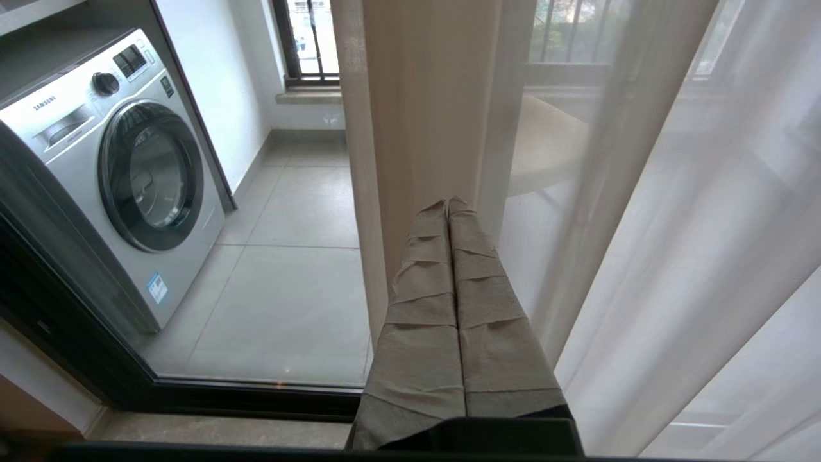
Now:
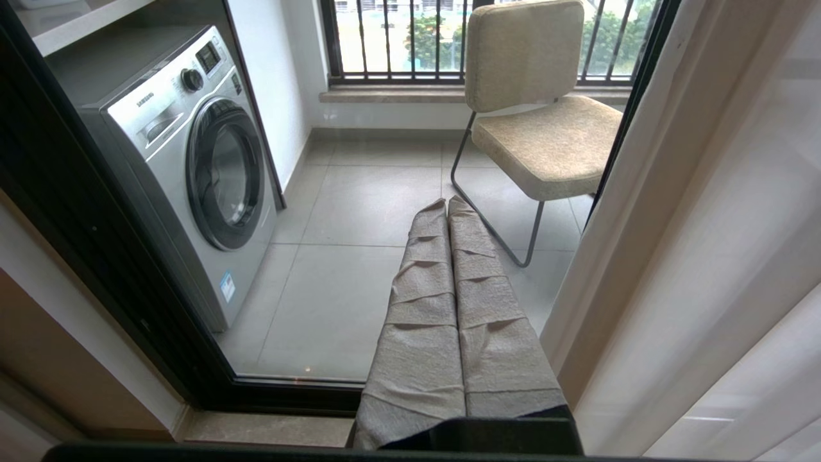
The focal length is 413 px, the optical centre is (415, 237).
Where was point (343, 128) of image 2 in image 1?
[303, 129]
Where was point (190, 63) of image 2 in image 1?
[106, 67]
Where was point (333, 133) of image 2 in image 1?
[293, 135]
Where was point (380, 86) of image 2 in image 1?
[338, 87]
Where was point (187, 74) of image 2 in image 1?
[100, 77]
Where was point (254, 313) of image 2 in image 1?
[191, 314]
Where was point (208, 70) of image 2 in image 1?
[128, 74]
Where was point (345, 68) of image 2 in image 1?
[303, 69]
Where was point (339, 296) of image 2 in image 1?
[276, 297]
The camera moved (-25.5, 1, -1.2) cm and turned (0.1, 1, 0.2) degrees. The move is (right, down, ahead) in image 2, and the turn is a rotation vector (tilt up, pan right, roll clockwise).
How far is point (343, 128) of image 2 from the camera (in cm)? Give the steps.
Match in image 1: (303, 129)
Lens distortion: small
Without the rotation = (303, 129) rotated by (-0.1, -1, -0.2) degrees = (295, 130)
Shift in x = 295 − 343 = -48 px
Pixels from centre = 295 − 415 = -120 px
Depth = (focal length × move right − pixels from centre × move ahead) / shift = (413 × (-25.5) − (-120) × (-1.2)) / (-48) = (-10531.5 − 144) / (-48) = -10675.5 / (-48) = 222.4 cm
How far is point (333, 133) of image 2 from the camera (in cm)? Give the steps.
Match in image 1: (293, 135)
Lens distortion: small
Without the rotation = (293, 135) rotated by (-0.1, -1, -0.2) degrees = (285, 136)
Shift in x = 285 − 333 = -48 px
Pixels from centre = 285 − 415 = -130 px
Depth = (focal length × move right − pixels from centre × move ahead) / shift = (413 × (-25.5) − (-130) × (-1.2)) / (-48) = (-10531.5 − 156) / (-48) = -10687.5 / (-48) = 222.7 cm
